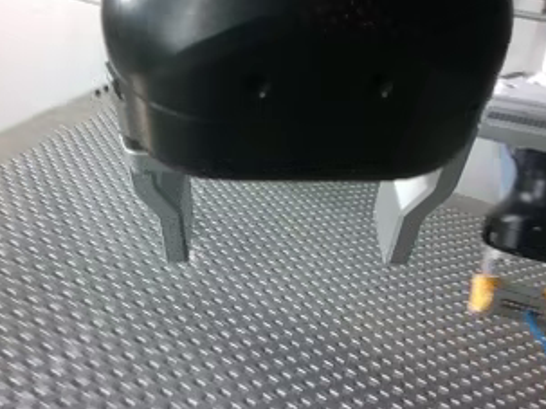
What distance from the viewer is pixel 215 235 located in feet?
1.994

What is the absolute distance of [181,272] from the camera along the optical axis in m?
0.532

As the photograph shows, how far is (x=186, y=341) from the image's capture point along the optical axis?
45.3 cm

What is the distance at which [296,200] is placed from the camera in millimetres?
728

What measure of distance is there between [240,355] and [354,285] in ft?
0.583

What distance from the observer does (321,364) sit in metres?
0.470

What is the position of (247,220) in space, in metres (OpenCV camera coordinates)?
(-0.030, 0.019, 0.651)

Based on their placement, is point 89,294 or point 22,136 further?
point 22,136

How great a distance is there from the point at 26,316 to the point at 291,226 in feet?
1.068

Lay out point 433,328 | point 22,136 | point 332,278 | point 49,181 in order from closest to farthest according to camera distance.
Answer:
1. point 433,328
2. point 332,278
3. point 49,181
4. point 22,136

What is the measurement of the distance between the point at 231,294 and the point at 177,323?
0.070 meters

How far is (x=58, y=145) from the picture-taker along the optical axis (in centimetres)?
70.6

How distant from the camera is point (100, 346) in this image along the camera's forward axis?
42.6cm

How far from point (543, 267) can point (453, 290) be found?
0.178m

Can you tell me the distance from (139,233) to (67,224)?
0.074m

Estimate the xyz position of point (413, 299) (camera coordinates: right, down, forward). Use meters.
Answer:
(0.149, 0.102, 0.587)

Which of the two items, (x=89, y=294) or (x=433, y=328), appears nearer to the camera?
(x=89, y=294)

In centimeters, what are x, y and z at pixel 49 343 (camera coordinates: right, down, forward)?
(-17.4, 10.8, 41.7)

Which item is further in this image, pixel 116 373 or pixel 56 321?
pixel 56 321

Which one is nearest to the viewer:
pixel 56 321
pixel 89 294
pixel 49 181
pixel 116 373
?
pixel 116 373

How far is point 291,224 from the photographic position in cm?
67.0

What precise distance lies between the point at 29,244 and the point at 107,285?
93 mm

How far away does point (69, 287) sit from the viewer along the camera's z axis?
1.565 ft
